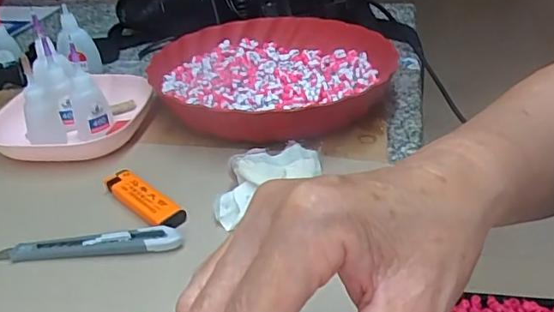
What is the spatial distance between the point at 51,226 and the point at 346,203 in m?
0.322

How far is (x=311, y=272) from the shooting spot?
154 mm

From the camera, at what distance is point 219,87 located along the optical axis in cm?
54.0

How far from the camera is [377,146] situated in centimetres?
47.4

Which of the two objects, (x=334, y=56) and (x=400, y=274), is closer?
(x=400, y=274)

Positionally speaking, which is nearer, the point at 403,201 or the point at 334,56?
the point at 403,201

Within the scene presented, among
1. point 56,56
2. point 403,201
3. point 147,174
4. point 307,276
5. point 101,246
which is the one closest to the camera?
point 307,276

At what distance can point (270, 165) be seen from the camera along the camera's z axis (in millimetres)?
398

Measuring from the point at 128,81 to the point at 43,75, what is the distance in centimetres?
8.9

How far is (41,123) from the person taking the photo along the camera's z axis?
1.575ft

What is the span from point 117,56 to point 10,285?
399 mm

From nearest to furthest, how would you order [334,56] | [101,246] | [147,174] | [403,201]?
1. [403,201]
2. [101,246]
3. [147,174]
4. [334,56]

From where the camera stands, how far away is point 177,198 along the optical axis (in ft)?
1.401

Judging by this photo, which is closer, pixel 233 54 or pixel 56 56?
pixel 56 56

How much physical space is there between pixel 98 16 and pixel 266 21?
0.360 metres

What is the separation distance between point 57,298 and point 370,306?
0.822ft

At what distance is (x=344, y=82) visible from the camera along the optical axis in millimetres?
544

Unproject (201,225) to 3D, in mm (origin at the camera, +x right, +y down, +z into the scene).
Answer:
(-56, 52, 395)

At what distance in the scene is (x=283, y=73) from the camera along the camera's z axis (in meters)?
0.587

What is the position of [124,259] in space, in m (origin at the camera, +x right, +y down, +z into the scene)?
(-0.105, 0.071, 0.367)

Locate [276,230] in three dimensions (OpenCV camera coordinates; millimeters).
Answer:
(0, 23, 161)

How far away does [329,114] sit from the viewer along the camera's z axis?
0.438m

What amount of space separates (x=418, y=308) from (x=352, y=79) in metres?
0.413
